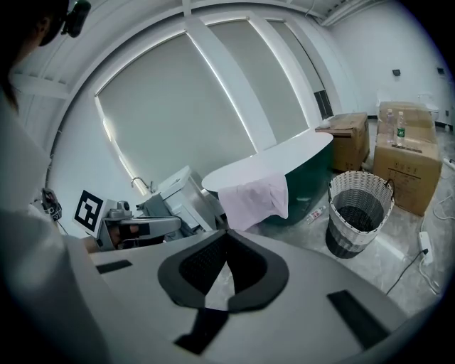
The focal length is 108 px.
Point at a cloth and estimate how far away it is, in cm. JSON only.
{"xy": [256, 199], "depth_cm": 49.5}
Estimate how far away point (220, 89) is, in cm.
105.0
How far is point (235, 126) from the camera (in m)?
1.209
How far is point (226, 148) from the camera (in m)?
1.252
